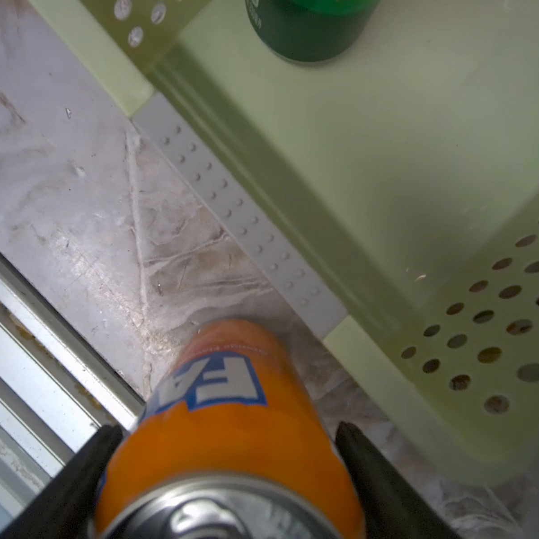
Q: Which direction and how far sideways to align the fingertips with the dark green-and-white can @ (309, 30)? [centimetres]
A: 3.4 centimetres to the right
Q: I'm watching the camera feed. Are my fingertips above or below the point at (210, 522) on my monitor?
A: above
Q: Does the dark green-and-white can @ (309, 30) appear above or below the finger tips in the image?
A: above
